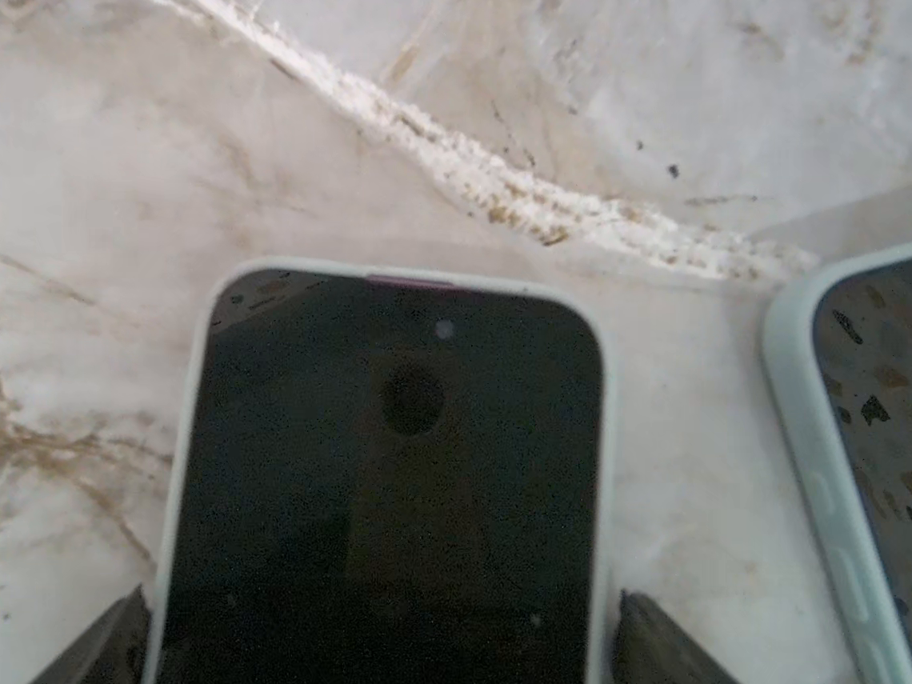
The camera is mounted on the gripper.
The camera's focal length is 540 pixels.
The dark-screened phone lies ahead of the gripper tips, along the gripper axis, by 0.2 in.
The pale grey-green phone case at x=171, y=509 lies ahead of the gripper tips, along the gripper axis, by 0.3 in.
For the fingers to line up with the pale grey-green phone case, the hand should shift 1.4 in left.
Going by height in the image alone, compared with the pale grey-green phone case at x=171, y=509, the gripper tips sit lower.
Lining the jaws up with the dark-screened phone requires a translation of 0.0 in left and 0.8 in up.
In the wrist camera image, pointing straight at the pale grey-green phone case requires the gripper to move up.
